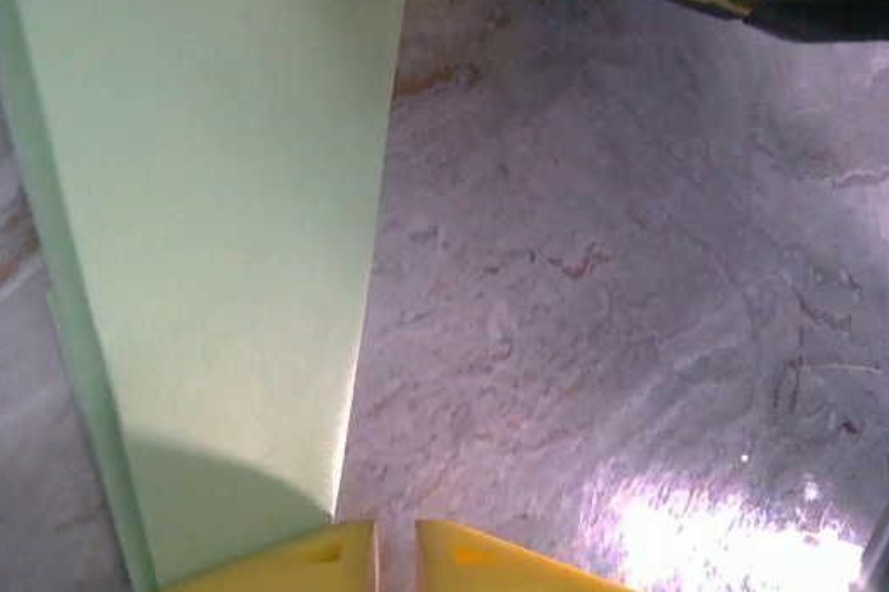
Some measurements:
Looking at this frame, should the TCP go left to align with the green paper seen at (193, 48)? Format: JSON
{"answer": true}
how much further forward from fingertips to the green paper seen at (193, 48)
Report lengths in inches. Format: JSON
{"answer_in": 0.6}
